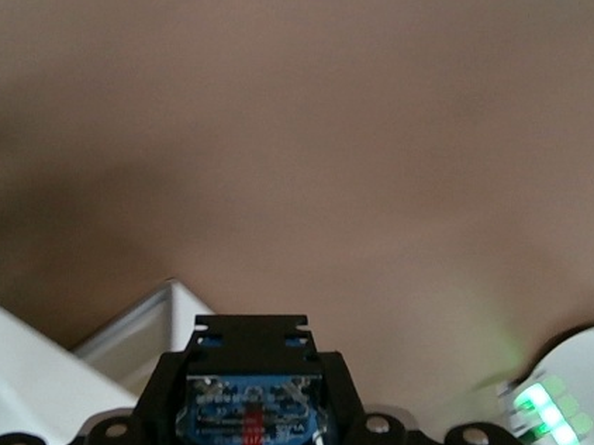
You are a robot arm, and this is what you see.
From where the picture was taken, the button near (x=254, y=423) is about 0.13 m away.
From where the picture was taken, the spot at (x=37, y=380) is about 0.31 m away.
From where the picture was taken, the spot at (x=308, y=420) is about 0.13 m away.
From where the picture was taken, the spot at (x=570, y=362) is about 0.63 m away.
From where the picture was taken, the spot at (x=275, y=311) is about 0.55 m away.
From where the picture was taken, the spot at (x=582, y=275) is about 0.61 m away.
